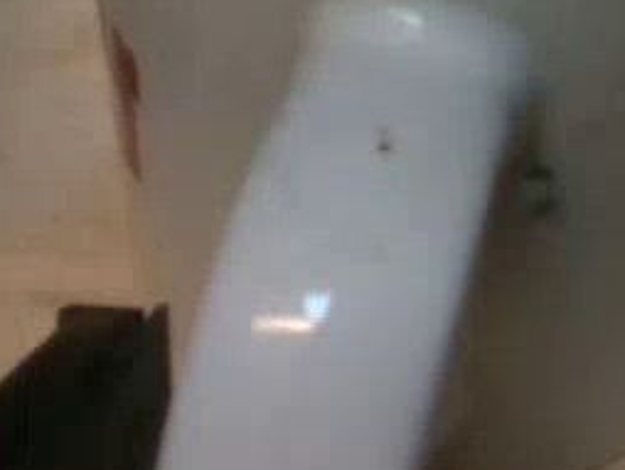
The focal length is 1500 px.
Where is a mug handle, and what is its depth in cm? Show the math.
Position in the image: (296, 431)
Opposite edges: (208, 286), (449, 356)
Size in pixels = √((449 − 208)² + (356 − 286)²) = 251 px
True size ≈ 1.6 cm
Distance = focal length × true size / size in pixels = 1500 × 1.6 / 251 = 9.6 cm
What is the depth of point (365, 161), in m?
0.103
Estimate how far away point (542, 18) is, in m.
0.107
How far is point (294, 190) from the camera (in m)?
0.102
